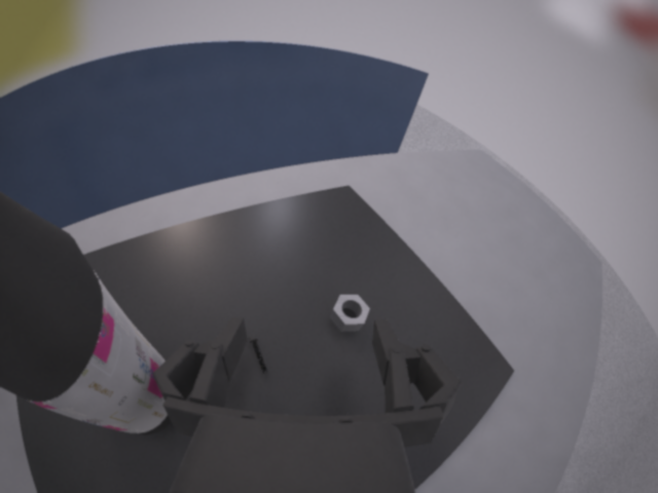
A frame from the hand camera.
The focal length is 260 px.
Across and up/down, how far is the bolt from where the TCP is pointing (inches)?
1.4 inches left, 1.0 inches down
Across and up/down, how far is point column 380, row 210 from where the TCP is pointing (inches)?
3.1 inches right, 2.0 inches up
Across and up/down, how far is point column 264, row 198 from where the TCP is pointing (inches)?
2.3 inches left, 2.6 inches up
Across and up/down, how far is point column 449, row 227 from where the TCP is pointing (inches)?
7.1 inches right, 1.1 inches up
Which one is the hand closer to, the nut or the bottle?
the nut
